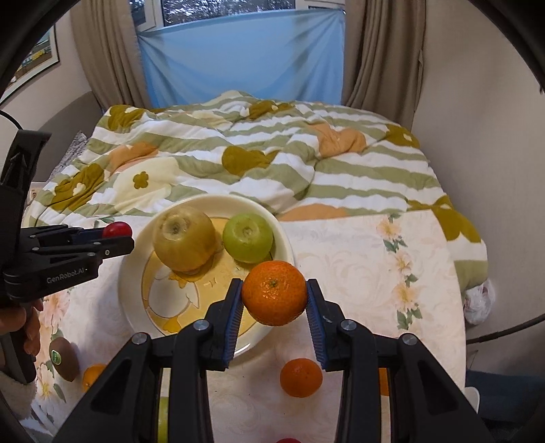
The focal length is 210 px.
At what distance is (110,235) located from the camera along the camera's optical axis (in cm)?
16.6

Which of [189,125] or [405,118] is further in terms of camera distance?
[405,118]

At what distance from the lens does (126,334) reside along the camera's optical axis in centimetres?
18.2

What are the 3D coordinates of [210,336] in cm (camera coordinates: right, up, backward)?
(-2.3, -3.9, -6.9)

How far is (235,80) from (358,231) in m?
1.307

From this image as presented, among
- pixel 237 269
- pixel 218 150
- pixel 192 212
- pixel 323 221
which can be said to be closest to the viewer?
pixel 192 212

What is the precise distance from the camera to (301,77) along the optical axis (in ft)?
3.397

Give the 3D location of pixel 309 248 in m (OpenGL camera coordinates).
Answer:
(0.043, -0.018, -0.247)

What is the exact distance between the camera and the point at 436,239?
0.231 m

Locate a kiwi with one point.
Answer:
(63, 358)

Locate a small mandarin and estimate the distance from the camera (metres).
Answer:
[301,377], 0.141 metres

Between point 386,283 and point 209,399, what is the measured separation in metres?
0.227

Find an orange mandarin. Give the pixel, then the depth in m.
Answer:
(274,296), 0.098 m

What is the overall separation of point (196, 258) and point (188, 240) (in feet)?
0.074

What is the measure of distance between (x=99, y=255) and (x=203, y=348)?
13.5 cm

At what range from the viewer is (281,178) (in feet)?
1.647

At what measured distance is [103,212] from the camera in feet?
1.847

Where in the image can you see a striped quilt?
(273, 157)

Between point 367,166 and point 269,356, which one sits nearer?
point 269,356

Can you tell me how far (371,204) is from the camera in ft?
1.553

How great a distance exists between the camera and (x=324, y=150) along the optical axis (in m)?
0.652
